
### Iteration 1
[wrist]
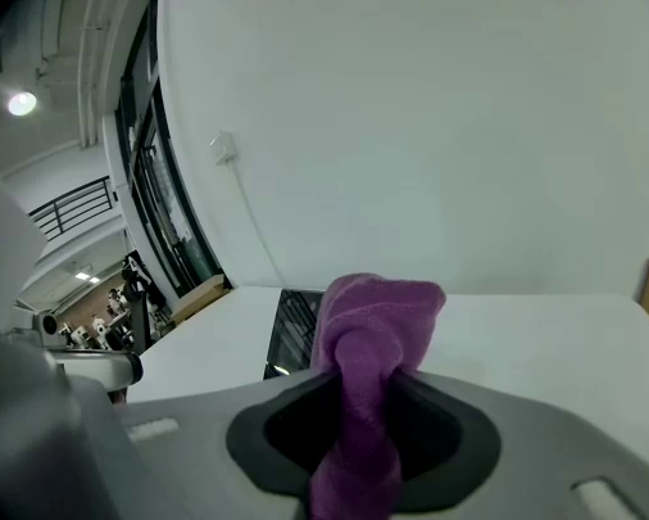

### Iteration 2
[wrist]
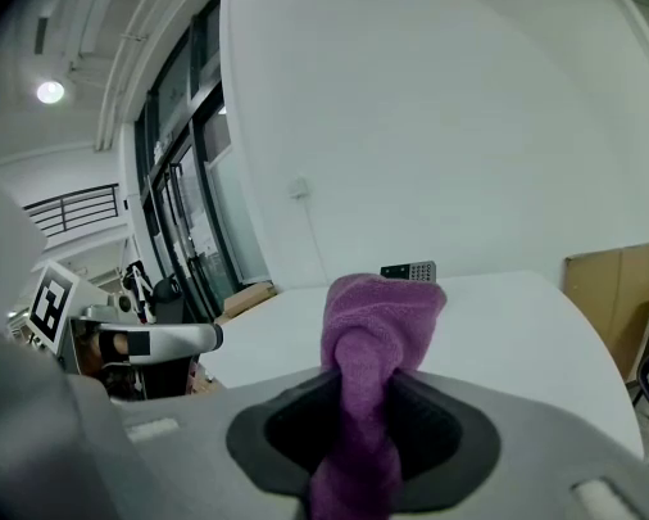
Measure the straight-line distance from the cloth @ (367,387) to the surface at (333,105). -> 1012 mm.
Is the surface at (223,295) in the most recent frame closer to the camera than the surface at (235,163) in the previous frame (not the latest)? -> No.
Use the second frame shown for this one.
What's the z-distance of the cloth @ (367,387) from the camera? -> 87 mm.
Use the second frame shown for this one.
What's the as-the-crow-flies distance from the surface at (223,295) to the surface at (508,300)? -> 2582 mm.
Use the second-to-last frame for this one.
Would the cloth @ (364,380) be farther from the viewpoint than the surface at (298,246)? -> No.
